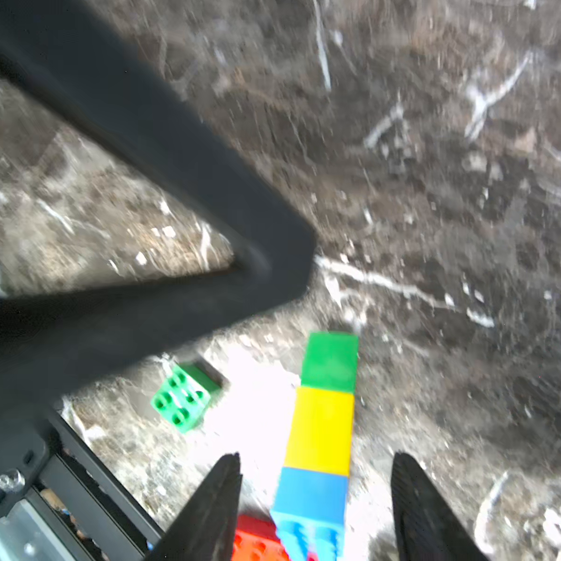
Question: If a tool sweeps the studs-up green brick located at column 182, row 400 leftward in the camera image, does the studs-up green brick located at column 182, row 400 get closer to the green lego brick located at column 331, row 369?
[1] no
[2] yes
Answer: 1

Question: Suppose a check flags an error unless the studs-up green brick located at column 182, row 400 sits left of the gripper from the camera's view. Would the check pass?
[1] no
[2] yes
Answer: 2

